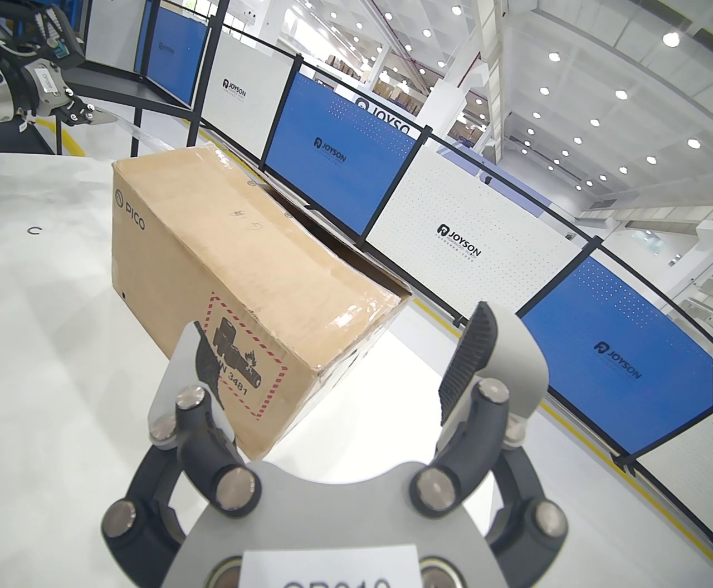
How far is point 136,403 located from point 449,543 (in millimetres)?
315

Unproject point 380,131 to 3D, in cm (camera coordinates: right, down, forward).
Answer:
(25.0, -138.8, 228.1)

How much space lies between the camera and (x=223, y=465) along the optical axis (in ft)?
0.208

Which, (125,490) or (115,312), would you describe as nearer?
(125,490)

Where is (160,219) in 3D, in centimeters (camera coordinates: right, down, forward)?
(-16.8, -6.4, 23.1)

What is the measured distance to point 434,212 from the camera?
2.299 metres

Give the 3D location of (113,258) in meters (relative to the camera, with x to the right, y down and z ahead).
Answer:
(-0.281, -0.041, 0.307)

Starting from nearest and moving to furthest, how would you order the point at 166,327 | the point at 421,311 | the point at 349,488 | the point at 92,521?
1. the point at 349,488
2. the point at 92,521
3. the point at 166,327
4. the point at 421,311

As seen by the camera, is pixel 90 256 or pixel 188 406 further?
pixel 90 256

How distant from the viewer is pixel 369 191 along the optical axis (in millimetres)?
2515

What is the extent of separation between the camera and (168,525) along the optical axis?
2.50 inches

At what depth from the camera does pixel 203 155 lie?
0.997 feet

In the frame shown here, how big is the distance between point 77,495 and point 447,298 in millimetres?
2499

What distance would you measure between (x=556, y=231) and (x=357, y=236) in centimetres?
162.0

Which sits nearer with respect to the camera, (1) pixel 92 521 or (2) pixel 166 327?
(1) pixel 92 521

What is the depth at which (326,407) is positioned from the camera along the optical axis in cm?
36.0

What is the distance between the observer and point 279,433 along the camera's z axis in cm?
24.7

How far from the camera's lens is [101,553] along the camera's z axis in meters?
0.170

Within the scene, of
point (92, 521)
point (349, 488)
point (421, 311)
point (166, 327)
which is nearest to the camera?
point (349, 488)

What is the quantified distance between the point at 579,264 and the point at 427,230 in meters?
1.135

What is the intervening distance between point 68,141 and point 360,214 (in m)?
2.170

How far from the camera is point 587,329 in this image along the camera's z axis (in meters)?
1.930

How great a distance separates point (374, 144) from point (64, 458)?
2.615m
